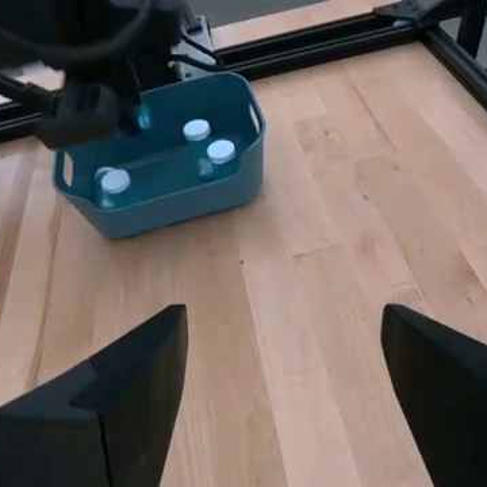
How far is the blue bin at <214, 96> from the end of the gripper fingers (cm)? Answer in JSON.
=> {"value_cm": 41.9}
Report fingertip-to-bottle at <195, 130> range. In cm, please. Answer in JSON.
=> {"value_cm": 36.2}
